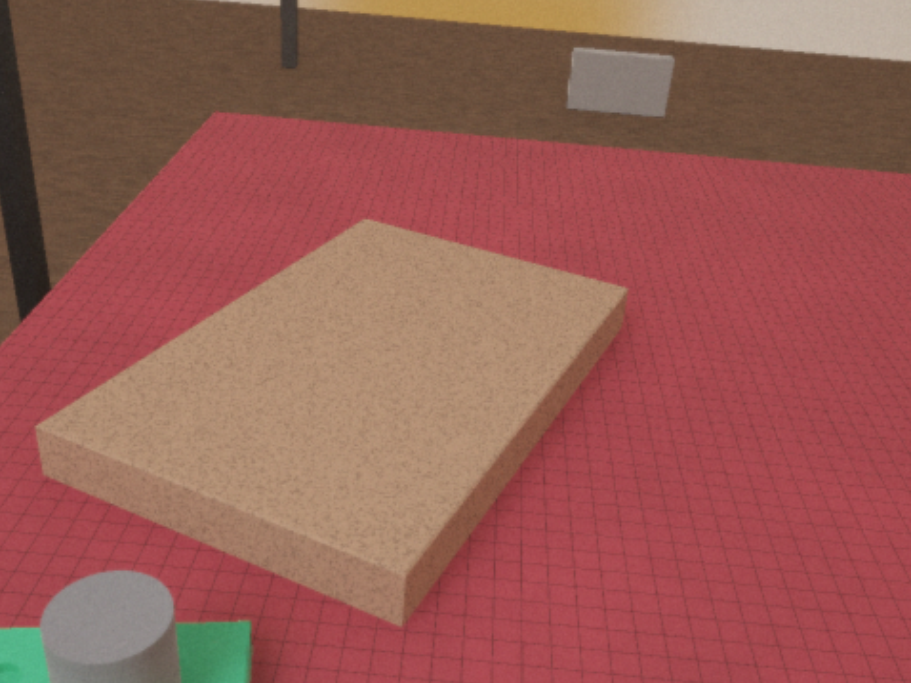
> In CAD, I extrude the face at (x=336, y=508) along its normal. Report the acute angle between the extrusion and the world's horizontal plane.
Around 90 deg.
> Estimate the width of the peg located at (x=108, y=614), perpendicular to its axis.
Around 1 in.
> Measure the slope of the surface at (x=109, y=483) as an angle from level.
Around 90 deg.
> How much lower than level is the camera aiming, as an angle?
Around 29 deg.
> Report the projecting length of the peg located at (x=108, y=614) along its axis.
Around 1 in.
